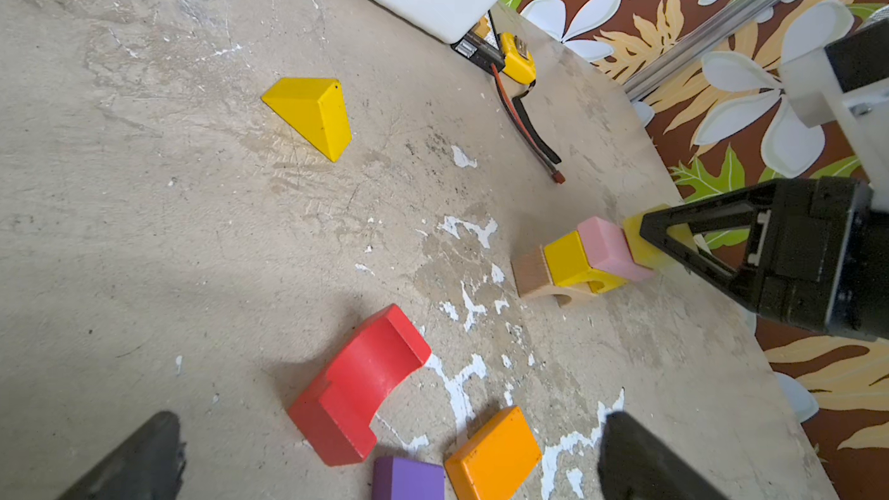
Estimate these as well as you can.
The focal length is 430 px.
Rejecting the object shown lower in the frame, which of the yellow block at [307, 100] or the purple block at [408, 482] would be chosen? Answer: the yellow block
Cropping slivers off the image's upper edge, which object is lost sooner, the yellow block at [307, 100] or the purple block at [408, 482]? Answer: the yellow block
